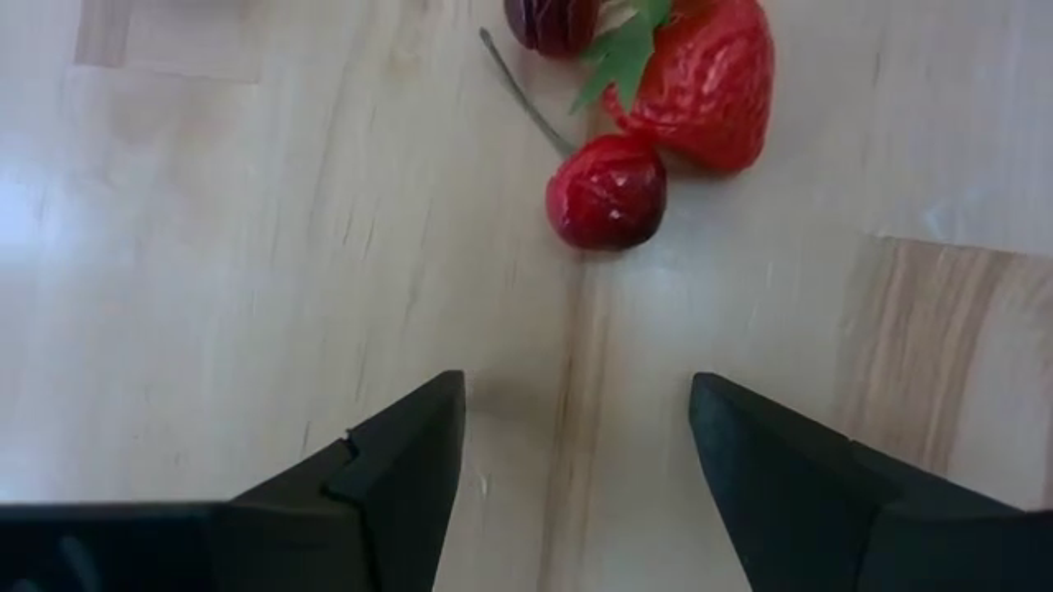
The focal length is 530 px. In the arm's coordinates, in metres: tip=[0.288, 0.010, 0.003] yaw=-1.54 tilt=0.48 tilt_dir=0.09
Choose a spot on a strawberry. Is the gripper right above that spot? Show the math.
Strawberry: pixel (696, 91)
Spot straight below the gripper: (579, 393)
Offset right in the picture ~ 0.019 m
Offset up in the picture ~ 0.051 m
Picture right, in the arm's axes = (cos(yaw), sin(yaw)) = (cos(-1.54), sin(-1.54)) = (0.031, -1.000)
Picture up, in the arm's axes = (-sin(yaw), cos(yaw)) = (1.000, 0.031)
Move = offset right * picture right + offset up * picture up = 0.019 * (0.031, -1.000) + 0.051 * (1.000, 0.031) = (0.052, -0.017) m
Goal = tip + move = (0.288, 0.010) + (0.052, -0.017) = (0.340, -0.007) m
Distance to move = sqrt(0.052**2 + (-0.017)**2) = 0.055 m
Lined up (within 0.02 m)? 0.055 >= 0.02, so no
